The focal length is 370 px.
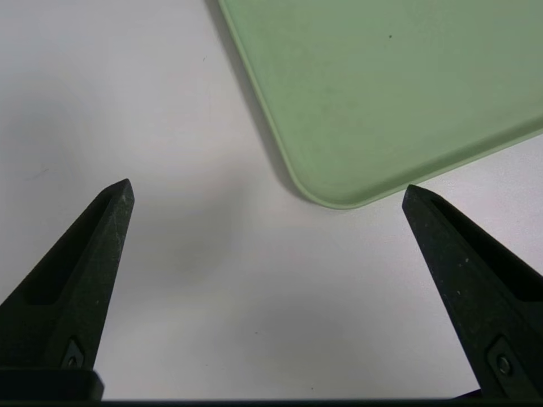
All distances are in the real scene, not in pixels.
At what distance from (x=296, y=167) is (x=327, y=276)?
72 millimetres

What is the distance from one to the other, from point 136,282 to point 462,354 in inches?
8.48

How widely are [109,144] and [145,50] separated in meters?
0.064

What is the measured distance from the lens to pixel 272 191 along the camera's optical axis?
232 millimetres

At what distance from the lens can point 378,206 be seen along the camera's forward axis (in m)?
0.236

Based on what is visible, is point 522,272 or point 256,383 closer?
point 522,272

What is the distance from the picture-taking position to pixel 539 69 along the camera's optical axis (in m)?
0.235

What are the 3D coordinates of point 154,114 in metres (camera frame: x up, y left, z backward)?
(0.057, 0.075, -0.226)

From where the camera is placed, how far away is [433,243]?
10.8 centimetres

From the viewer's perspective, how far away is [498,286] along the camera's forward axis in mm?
83

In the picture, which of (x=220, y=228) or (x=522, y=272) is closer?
(x=522, y=272)

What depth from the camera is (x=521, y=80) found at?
23.5cm

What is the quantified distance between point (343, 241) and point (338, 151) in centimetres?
5.6

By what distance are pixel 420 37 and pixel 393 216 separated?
11.0cm

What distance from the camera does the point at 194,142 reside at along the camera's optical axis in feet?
0.748

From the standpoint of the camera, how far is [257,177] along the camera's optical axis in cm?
23.1

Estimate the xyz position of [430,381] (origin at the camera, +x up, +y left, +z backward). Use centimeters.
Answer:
(-11.6, -10.2, -24.3)

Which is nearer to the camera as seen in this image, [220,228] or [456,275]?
[456,275]

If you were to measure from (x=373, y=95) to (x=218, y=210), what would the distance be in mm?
119

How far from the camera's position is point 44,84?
0.725 ft

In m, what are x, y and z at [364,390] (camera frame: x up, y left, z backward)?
(-0.122, -0.060, -0.242)
